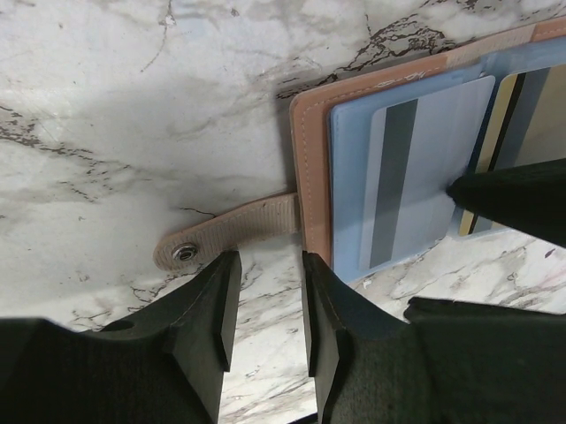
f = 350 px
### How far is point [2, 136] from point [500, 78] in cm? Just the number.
16.3

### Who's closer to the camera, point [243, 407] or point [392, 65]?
point [392, 65]

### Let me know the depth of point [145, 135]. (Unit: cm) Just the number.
10.6

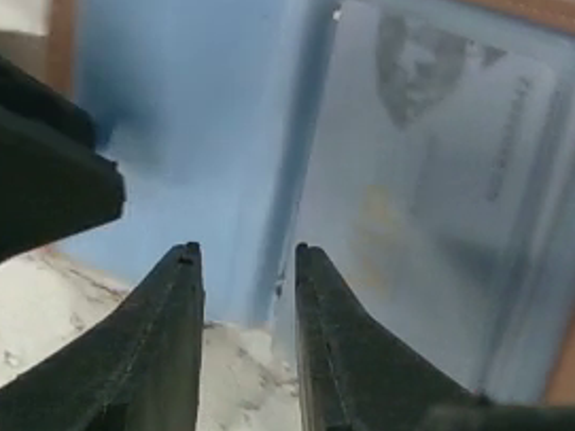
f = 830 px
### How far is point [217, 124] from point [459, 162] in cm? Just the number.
6.8

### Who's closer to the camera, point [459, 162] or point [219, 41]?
point [459, 162]

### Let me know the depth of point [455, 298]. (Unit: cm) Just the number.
17.2

